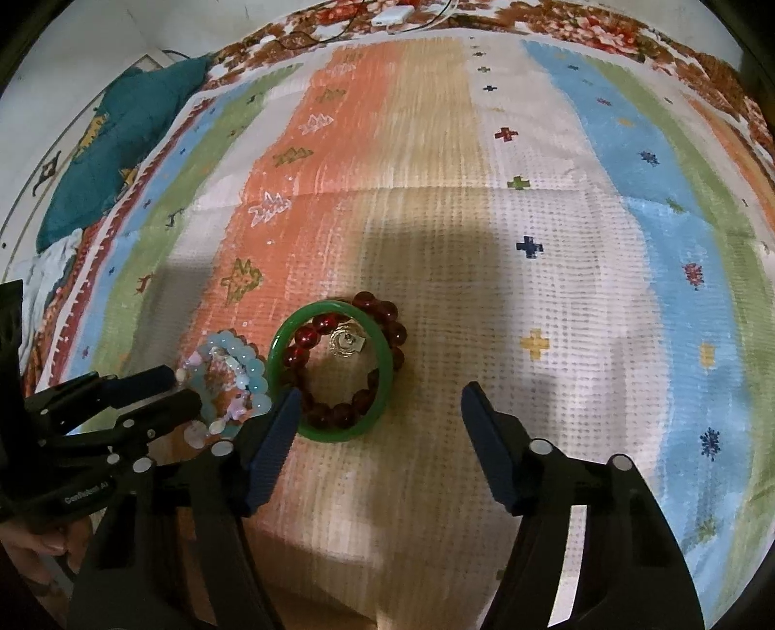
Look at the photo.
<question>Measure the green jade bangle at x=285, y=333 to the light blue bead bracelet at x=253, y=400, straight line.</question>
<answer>1.8 inches</answer>
